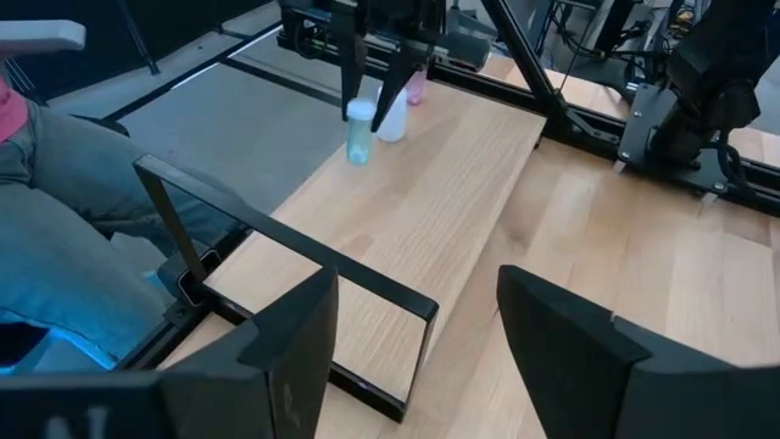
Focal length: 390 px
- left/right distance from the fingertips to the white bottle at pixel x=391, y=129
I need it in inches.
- left by 0.4 inches
